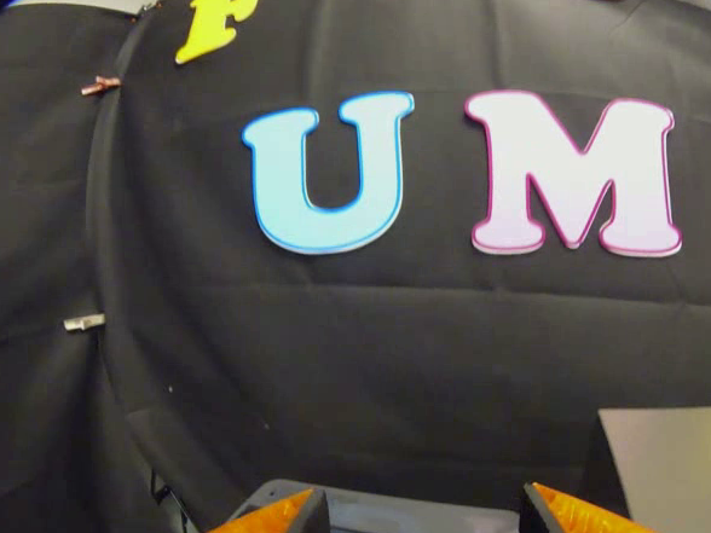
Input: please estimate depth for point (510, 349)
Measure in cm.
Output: 58.9cm.
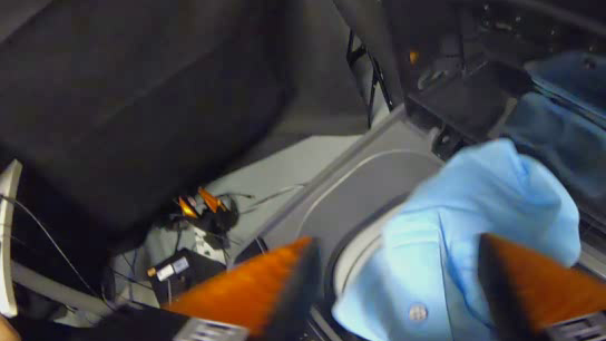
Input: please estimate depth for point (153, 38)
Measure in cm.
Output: 78.0cm.
